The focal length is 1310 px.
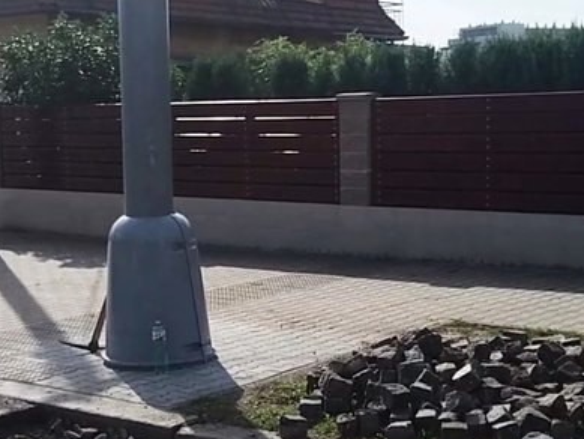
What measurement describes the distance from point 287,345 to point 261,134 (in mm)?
5464

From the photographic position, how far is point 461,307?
410 inches

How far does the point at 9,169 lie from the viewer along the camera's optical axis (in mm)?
17656

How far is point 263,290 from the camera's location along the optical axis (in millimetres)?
11708

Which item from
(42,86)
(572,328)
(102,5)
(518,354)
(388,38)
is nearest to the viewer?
(518,354)

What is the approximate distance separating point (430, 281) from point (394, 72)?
3.33 meters

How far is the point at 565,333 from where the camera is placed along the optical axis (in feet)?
30.3

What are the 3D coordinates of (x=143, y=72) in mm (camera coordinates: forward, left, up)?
(8597, 974, 958)

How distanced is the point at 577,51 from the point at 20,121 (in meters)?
7.83

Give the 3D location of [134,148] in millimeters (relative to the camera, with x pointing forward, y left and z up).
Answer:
(8602, 1035, 467)

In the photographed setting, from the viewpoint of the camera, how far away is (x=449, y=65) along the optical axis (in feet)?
45.6

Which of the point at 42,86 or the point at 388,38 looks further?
the point at 388,38

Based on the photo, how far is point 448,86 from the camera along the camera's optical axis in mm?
13960

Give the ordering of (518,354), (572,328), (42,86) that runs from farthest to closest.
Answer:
(42,86), (572,328), (518,354)

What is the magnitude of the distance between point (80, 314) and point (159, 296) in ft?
8.63

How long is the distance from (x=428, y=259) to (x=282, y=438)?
6.41 m

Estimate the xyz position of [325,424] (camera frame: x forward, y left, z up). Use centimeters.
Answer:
(700, -18, -110)

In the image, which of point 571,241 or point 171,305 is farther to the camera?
point 571,241

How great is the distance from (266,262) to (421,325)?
13.3 feet

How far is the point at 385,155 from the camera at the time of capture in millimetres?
13273

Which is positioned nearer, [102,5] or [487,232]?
[487,232]

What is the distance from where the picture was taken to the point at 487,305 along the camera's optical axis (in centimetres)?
1043

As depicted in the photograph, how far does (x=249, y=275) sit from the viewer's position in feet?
41.6
